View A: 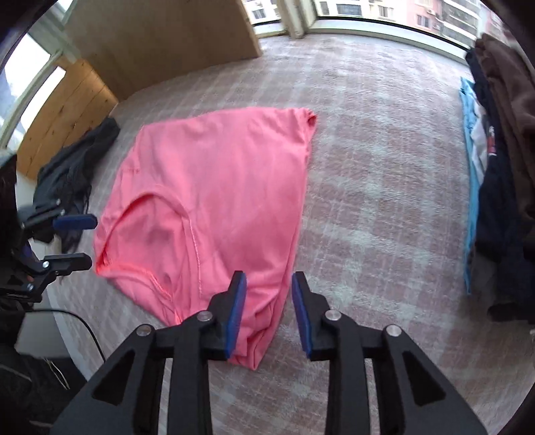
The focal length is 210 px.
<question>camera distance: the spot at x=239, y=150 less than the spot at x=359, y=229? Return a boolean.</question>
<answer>false</answer>
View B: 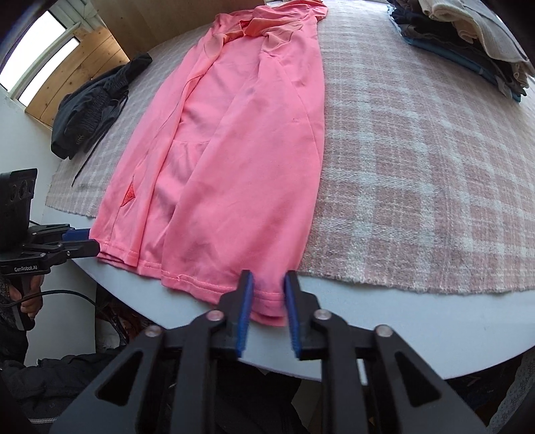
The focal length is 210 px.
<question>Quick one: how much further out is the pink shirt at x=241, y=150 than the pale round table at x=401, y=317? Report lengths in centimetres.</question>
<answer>4.6</answer>
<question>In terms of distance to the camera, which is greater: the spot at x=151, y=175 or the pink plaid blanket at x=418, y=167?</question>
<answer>spot at x=151, y=175</answer>
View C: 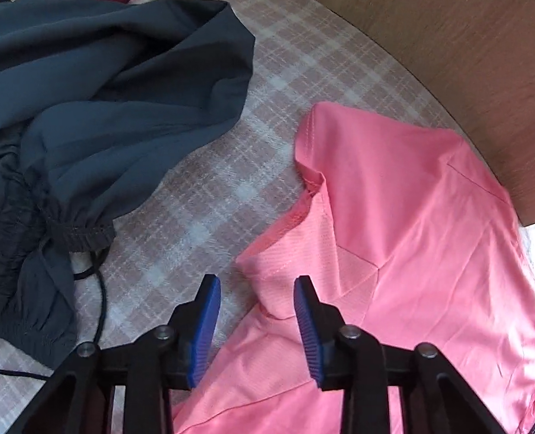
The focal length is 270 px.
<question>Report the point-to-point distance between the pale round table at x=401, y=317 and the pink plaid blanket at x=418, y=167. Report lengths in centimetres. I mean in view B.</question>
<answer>10.6</answer>
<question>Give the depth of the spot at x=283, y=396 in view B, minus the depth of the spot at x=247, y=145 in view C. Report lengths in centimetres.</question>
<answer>3.2</answer>
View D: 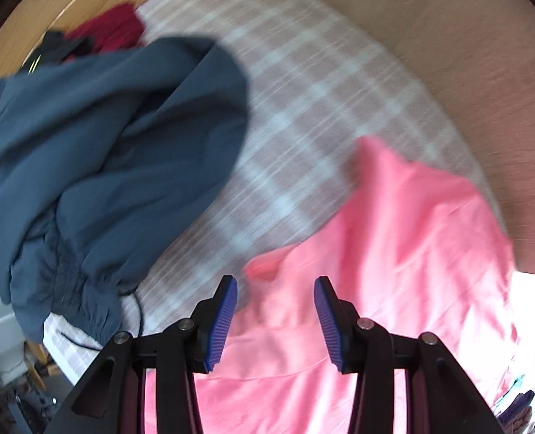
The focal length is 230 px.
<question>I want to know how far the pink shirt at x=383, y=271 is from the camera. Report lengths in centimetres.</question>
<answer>15.9</answer>
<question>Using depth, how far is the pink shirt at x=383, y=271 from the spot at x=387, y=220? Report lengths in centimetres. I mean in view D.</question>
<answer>4.1</answer>
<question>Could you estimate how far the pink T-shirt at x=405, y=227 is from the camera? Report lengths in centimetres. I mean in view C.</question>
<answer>16.3</answer>
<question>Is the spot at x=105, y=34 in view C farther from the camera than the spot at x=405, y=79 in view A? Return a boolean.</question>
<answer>false</answer>
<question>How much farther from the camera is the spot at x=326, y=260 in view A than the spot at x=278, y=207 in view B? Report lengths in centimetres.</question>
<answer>3.9</answer>
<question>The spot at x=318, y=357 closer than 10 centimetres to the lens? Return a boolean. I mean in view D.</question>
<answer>false</answer>
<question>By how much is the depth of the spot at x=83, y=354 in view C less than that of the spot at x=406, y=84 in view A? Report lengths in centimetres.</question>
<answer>13.2</answer>
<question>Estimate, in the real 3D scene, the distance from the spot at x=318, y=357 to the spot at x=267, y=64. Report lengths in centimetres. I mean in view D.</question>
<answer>26.0</answer>
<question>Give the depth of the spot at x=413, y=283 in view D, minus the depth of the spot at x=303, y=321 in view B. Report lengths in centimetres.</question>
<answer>8.2</answer>
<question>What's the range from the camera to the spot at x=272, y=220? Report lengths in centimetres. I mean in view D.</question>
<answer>16.9</answer>
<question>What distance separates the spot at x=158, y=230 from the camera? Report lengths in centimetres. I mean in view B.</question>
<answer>15.5</answer>
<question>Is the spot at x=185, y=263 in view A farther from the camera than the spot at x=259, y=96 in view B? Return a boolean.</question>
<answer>true</answer>
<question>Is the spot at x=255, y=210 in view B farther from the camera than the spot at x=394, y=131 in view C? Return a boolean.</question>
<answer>false</answer>
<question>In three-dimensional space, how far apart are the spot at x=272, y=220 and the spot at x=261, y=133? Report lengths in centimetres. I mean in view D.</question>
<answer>6.8</answer>
